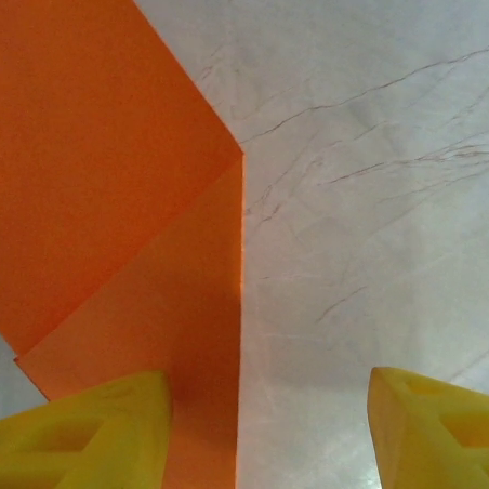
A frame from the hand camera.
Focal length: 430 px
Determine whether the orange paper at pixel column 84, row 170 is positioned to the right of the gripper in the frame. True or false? False.
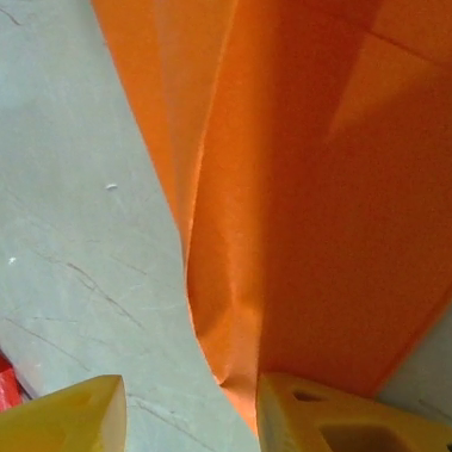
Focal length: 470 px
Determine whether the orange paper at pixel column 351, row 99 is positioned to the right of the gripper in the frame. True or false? True.
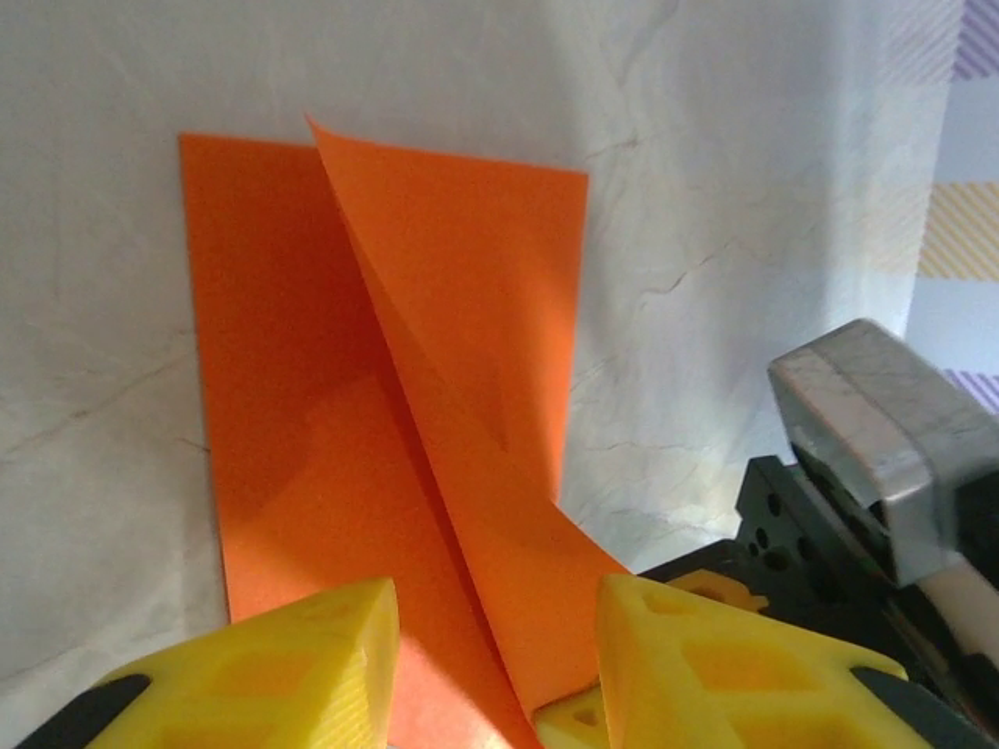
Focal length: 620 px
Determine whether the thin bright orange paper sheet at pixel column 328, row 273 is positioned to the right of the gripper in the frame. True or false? False.
